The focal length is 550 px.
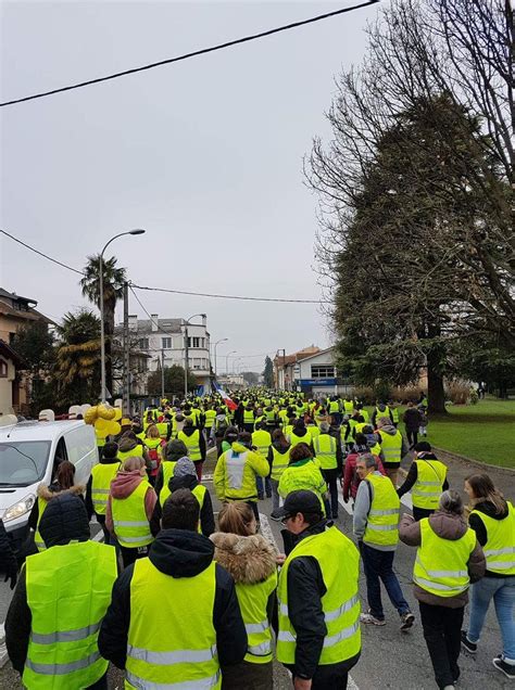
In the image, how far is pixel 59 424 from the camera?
10000 millimetres

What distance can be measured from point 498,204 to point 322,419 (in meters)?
6.16

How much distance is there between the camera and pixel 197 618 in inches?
101

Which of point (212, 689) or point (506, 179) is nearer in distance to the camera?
point (212, 689)

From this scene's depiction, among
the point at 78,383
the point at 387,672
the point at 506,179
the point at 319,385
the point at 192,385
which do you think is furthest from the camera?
the point at 192,385

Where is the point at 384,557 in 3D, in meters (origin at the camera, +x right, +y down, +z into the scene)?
(1.24, 2.08, 5.34)

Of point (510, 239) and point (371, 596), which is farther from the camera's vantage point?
point (510, 239)

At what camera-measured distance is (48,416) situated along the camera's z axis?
13.5m

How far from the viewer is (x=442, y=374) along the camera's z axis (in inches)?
1233

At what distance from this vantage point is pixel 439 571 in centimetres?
411

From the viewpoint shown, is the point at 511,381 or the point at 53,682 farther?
the point at 511,381

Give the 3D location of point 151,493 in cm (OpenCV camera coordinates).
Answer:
(-106, 148, 545)

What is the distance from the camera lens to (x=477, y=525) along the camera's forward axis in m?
4.52

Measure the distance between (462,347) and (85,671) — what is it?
28.2 meters

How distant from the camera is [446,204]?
13.3 metres

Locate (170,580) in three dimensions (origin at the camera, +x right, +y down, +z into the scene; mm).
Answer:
(-414, 1118, 2582)

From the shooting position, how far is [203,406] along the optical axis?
2473 centimetres

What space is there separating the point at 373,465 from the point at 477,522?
4.32 ft

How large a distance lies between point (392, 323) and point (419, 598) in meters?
11.0

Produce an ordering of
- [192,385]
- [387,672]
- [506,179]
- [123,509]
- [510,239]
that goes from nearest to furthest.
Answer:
1. [387,672]
2. [123,509]
3. [510,239]
4. [506,179]
5. [192,385]

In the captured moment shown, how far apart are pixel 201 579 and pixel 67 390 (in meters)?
32.2

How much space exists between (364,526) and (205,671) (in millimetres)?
3075

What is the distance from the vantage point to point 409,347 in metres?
16.7
